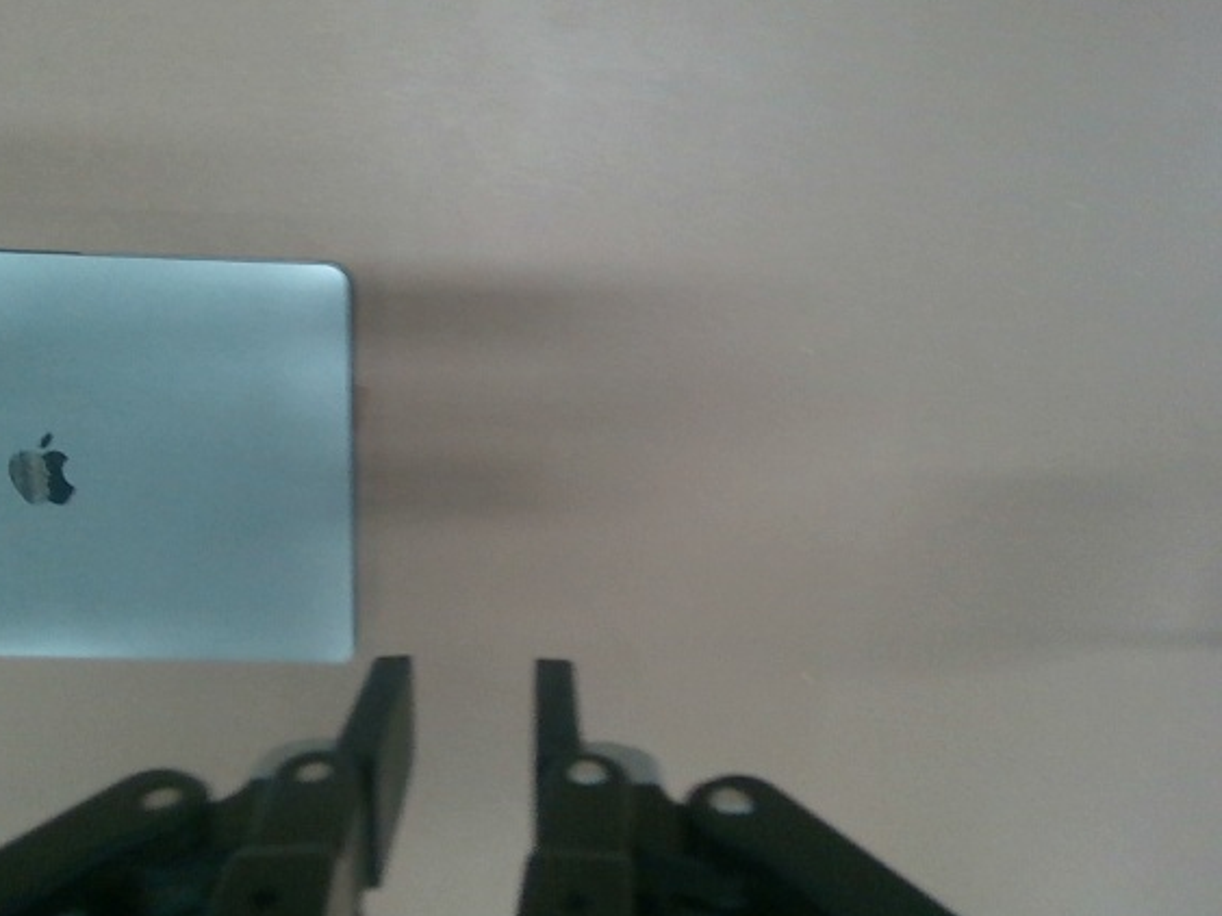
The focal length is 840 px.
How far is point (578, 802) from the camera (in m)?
0.11
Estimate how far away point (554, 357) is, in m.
0.42
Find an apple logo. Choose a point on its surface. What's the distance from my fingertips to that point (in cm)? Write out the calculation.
Where the fingertips would meet: pixel (477, 710), depth ≈ 16.4 cm
Apple logo: pixel (37, 472), depth ≈ 41.3 cm
Ahead = object depth - fingertip depth = 41.3 - 16.4 = 24.9 cm
Right of the fingertips ≈ -23.4 cm
Down from the fingertips ≈ -2.7 cm
Total distance = √(ahead² + right² + down²) = √(24.9² + (-23.4)² + (-2.7)²) = 34.3 cm
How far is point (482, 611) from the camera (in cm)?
45.4
